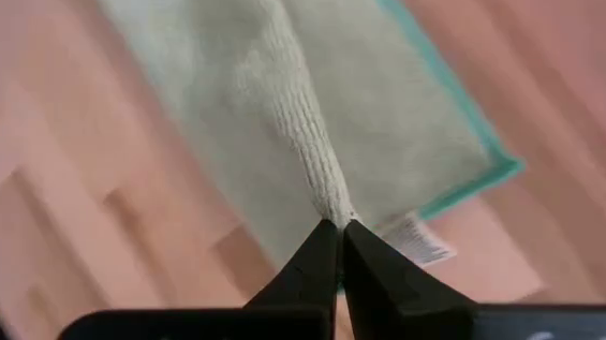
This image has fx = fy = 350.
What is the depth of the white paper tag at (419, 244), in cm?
16.6
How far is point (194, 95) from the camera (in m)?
0.186
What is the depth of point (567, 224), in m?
0.146
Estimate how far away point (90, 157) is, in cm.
21.0
